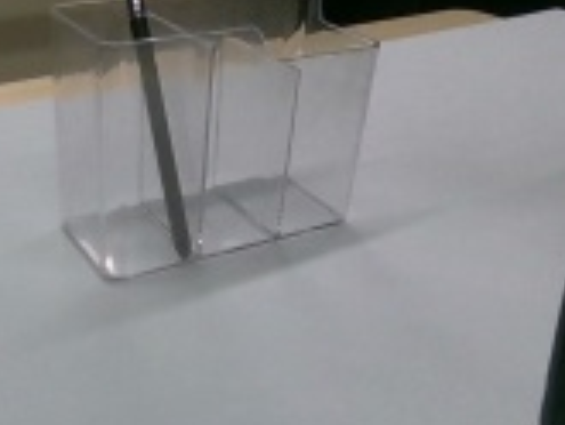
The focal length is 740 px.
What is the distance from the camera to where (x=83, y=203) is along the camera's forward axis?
0.30 m

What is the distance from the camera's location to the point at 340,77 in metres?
0.32

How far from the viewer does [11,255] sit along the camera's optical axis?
308 mm

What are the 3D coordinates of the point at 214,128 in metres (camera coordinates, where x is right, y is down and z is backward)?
(-0.027, -0.032, -0.291)

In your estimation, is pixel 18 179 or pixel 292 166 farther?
pixel 18 179

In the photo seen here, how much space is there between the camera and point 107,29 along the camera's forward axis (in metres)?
0.30

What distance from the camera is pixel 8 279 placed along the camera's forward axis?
0.29m

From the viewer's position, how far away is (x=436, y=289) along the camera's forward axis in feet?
1.07

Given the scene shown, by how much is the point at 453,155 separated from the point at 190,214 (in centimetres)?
19.5

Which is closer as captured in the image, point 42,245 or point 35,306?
point 35,306

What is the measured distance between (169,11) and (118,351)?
5.97 inches

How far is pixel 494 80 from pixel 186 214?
0.33 m

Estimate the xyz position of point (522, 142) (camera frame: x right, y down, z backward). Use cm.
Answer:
(13.5, -4.0, -47.4)

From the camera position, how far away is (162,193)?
0.29 m

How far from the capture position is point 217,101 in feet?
0.94

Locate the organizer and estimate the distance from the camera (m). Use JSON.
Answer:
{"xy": [217, 128], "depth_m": 0.292}

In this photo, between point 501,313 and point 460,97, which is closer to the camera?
point 501,313

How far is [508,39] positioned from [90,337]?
496 mm
